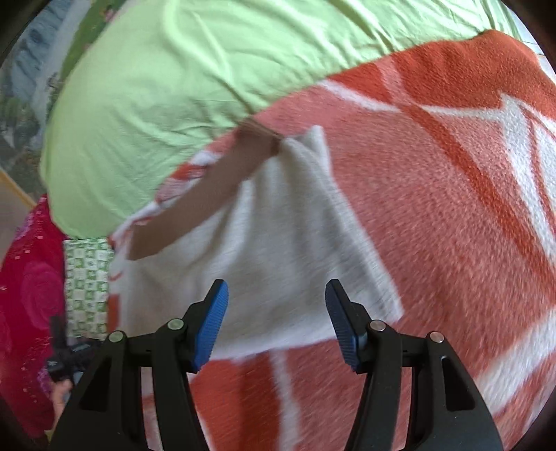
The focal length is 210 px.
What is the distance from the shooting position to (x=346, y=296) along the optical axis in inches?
3.70

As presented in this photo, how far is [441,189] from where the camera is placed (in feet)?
0.471

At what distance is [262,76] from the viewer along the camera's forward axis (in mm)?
238

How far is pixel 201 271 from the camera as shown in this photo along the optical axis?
9.44 inches

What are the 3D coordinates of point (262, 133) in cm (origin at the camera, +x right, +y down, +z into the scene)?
(-1.9, -13.8, 28.2)

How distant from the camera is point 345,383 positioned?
13.2 centimetres

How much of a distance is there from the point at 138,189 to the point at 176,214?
6.20 inches

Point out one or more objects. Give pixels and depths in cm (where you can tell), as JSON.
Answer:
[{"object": "red floral fabric", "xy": [24, 305]}, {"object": "light green sheet", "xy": [180, 69], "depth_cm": 22.0}, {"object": "blanket", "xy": [434, 194], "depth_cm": 14.7}]

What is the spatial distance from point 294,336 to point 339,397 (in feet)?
0.223

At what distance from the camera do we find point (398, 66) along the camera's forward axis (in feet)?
0.637

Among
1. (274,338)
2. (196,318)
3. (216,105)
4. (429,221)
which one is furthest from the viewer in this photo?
(216,105)

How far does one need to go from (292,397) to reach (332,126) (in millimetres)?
318

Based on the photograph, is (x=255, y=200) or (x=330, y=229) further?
(x=255, y=200)

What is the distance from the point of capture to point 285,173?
236 millimetres

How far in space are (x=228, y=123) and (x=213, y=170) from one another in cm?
8.5

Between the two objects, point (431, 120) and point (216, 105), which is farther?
point (216, 105)

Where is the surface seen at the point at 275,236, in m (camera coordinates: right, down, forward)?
(-0.001, 0.006, 0.218)

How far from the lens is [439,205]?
0.142m
